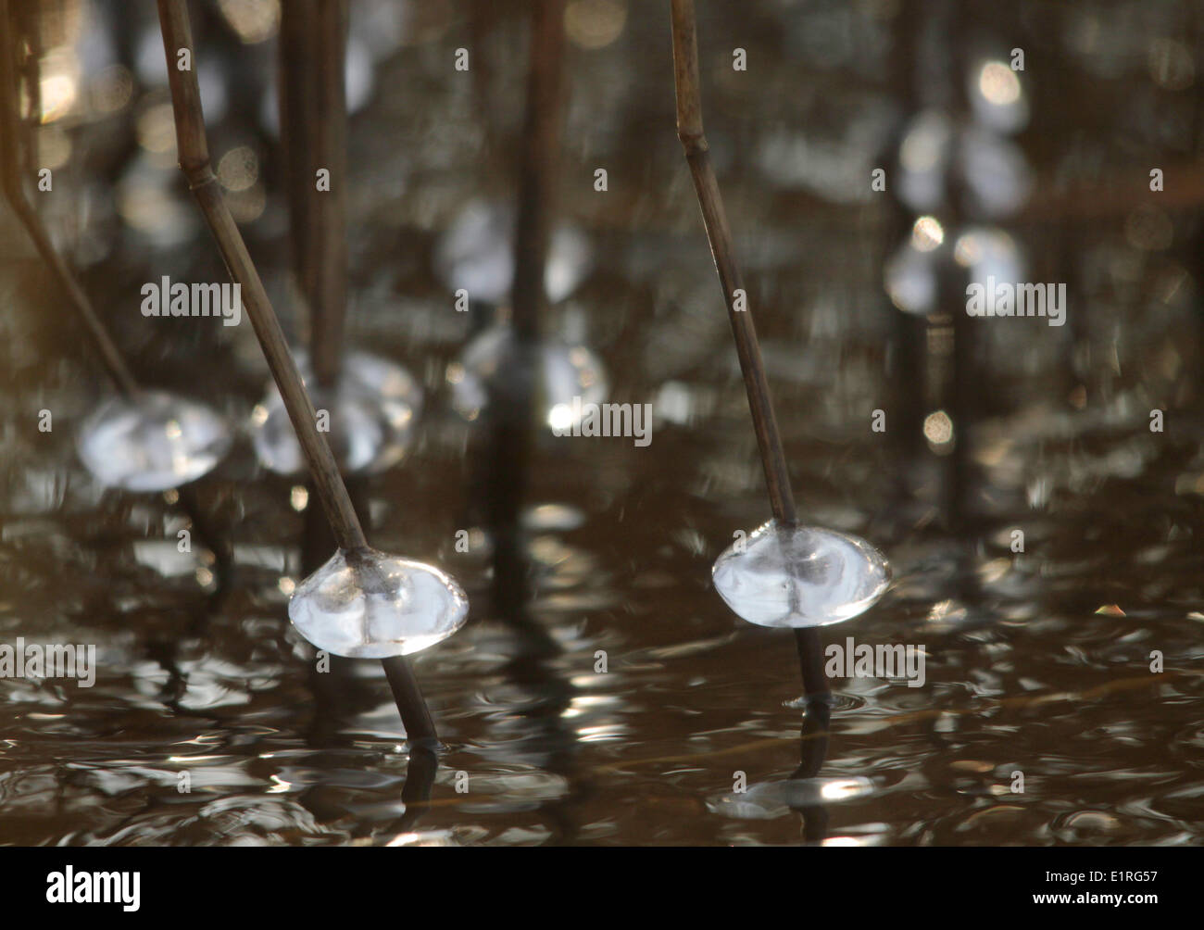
Measured from the camera, the ice disc on stem @ (799,576) is 49.4 cm away.
Lengthwise, the ice disc on stem @ (799,576) comes in at around 4.5 cm.
